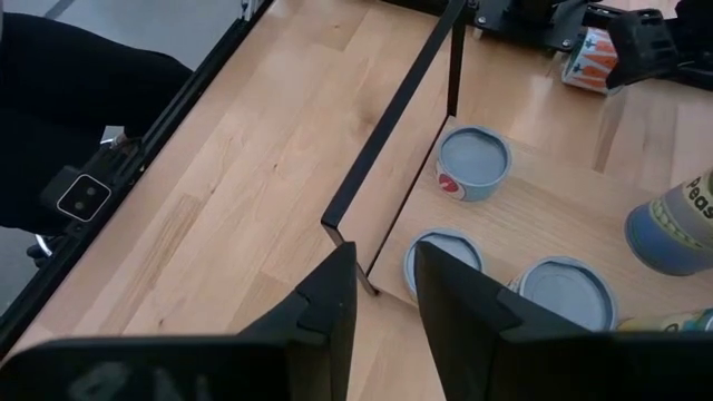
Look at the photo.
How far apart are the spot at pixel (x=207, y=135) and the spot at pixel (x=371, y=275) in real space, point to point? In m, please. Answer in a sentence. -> I get 0.271 m.
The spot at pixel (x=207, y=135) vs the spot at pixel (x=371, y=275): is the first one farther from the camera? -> Yes
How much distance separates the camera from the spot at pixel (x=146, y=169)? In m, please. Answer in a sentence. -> The spot at pixel (x=146, y=169) sits about 0.422 m away.
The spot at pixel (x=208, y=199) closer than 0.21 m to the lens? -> No
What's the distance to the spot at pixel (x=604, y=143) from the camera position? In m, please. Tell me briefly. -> Maybe 0.399 m.
